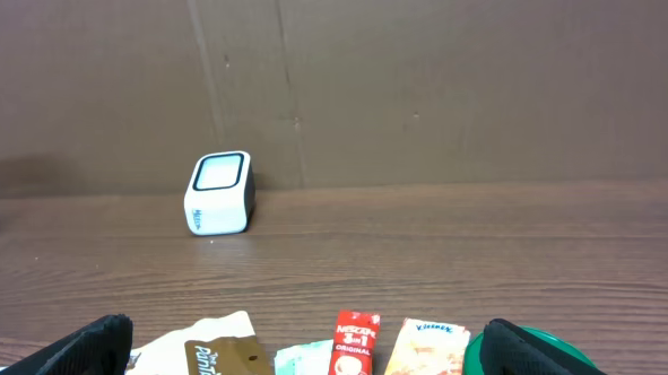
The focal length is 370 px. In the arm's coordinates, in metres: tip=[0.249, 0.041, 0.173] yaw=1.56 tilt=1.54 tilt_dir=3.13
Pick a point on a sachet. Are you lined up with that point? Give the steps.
Sachet: pixel (353, 360)
Spot straight below the gripper: below the image
Error right in the image ≈ 0.015 m
Error up in the image ≈ 0.115 m
Image right, in the arm's axes = (cos(yaw), sin(yaw)) = (cos(1.56), sin(1.56)) = (0.011, 1.000)
Image up, in the arm's axes = (-sin(yaw), cos(yaw)) = (-1.000, 0.011)
Move = error right × image right + error up × image up = 0.015 × (0.011, 1.000) + 0.115 × (-1.000, 0.011) = (-0.115, 0.016) m
Goal = tip + move = (0.249, 0.041) + (-0.115, 0.016) = (0.134, 0.057) m
Length of the move = √((-0.115)² + 0.016²) = 0.116 m
Lined up (within 0.02 m)? 0.116 ≥ 0.02, so no
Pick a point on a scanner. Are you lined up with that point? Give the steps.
Scanner: pixel (219, 193)
Spot straight below the gripper: below the image
Error right in the image ≈ -0.143 m
Error up in the image ≈ 0.403 m
Image right, in the arm's axes = (cos(yaw), sin(yaw)) = (cos(1.56), sin(1.56)) = (0.011, 1.000)
Image up, in the arm's axes = (-sin(yaw), cos(yaw)) = (-1.000, 0.011)
Move = error right × image right + error up × image up = -0.143 × (0.011, 1.000) + 0.403 × (-1.000, 0.011) = (-0.405, -0.139) m
Goal = tip + move = (0.249, 0.041) + (-0.405, -0.139) = (-0.156, -0.098) m
Length of the move = √((-0.405)² + (-0.139)²) = 0.428 m
Lined up (within 0.02 m)? 0.428 ≥ 0.02, so no
